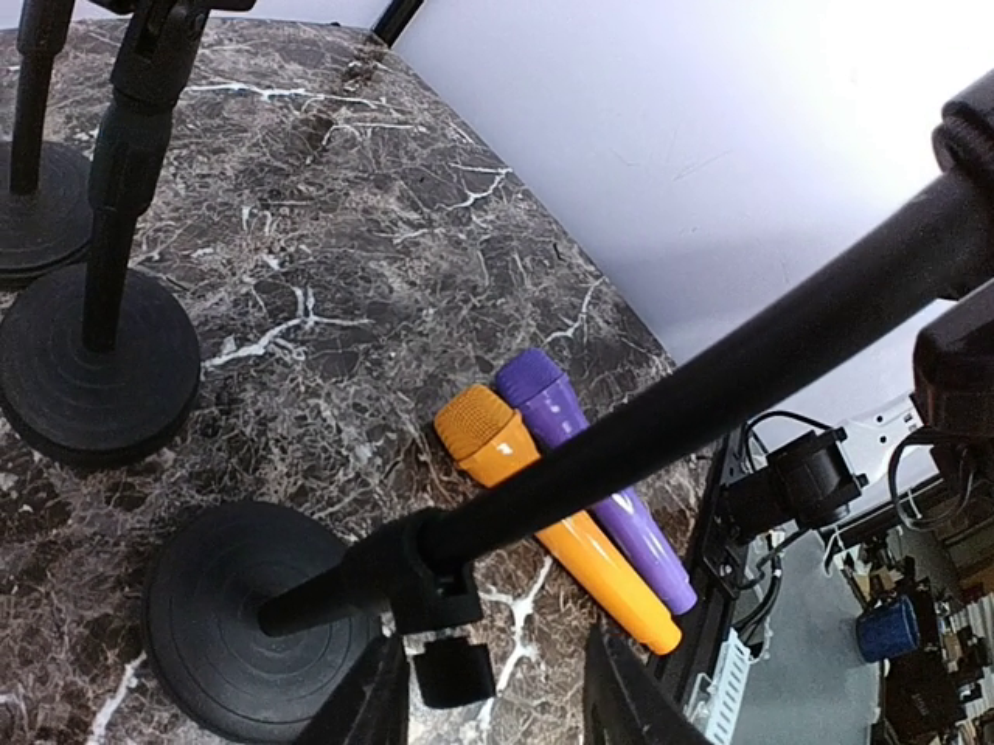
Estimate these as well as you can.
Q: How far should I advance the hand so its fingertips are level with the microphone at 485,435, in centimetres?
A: 19.6
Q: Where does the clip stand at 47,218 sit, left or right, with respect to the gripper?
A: left
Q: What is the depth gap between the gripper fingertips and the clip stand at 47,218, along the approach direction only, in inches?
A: 6.3
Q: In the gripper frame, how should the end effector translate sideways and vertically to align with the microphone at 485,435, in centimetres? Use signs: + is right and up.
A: -0.3, -6.5
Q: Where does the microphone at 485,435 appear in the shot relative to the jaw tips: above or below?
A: Above.
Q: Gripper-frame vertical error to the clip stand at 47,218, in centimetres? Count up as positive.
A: 7.8
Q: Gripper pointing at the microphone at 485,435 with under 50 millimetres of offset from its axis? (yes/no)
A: No.
